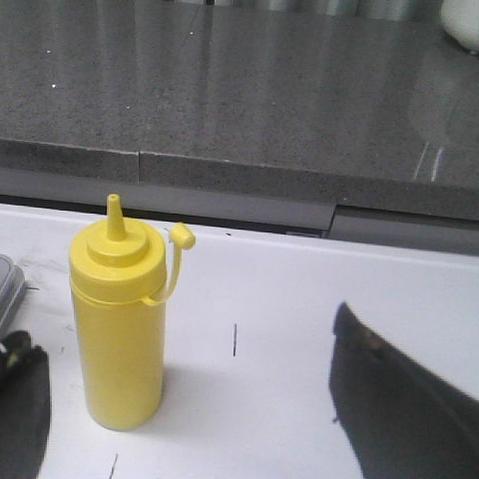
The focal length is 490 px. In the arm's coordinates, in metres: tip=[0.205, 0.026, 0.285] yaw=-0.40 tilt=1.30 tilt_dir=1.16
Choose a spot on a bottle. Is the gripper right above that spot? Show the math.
Bottle: pixel (121, 340)
Going straight down, the gripper lands: below the picture
Error right in the picture ≈ -0.038 m
Error up in the picture ≈ 0.137 m
Picture right, in the arm's axes = (cos(yaw), sin(yaw)) = (cos(-0.40), sin(-0.40)) = (0.921, -0.389)
Picture up, in the arm's axes = (-sin(yaw), cos(yaw)) = (0.389, 0.921)
Move = error right · picture right + error up · picture up = -0.038 · (0.921, -0.389) + 0.137 · (0.389, 0.921) = (0.018, 0.141) m
Goal = tip + move = (0.205, 0.026) + (0.018, 0.141) = (0.223, 0.167) m
Distance to move = √(0.018² + 0.141²) = 0.142 m
Lined up (within 0.02 m)? 0.142 ≥ 0.02, so no
